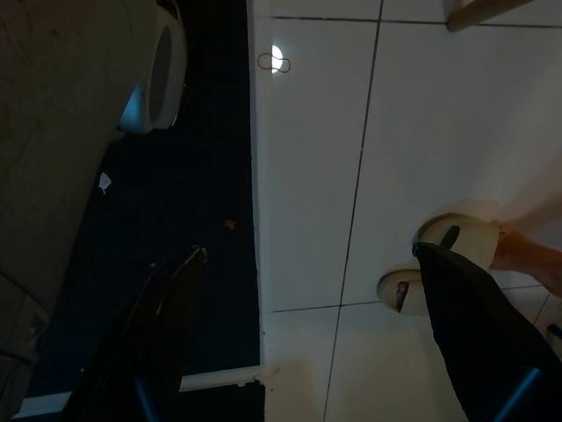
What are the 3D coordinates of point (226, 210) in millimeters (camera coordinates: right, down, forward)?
(-97, 7, 635)

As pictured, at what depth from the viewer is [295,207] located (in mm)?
661

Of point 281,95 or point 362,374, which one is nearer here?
point 281,95

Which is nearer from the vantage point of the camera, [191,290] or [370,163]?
[191,290]

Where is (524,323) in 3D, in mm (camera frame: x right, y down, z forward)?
(50, 24, 73)

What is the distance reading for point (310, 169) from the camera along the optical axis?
2.046 feet

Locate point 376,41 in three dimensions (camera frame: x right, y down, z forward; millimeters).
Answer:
(145, -252, 541)

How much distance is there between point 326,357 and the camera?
34.35 inches

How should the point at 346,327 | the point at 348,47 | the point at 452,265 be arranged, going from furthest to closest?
the point at 346,327 → the point at 348,47 → the point at 452,265

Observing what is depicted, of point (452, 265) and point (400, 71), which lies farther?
point (400, 71)

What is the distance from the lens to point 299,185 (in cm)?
63.7

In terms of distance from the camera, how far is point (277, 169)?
0.613 m

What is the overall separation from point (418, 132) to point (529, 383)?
1.977 feet

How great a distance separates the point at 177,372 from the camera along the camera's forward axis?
82 mm

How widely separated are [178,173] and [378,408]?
32.88 inches

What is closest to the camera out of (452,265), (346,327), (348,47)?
(452,265)

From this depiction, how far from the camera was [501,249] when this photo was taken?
0.699 m

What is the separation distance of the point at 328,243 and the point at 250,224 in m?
0.169

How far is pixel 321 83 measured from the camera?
55.4 cm

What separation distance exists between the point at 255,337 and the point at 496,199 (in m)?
0.592

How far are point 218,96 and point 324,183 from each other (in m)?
0.238

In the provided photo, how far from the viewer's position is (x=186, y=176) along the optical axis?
0.587 m

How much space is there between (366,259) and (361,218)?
10.8cm
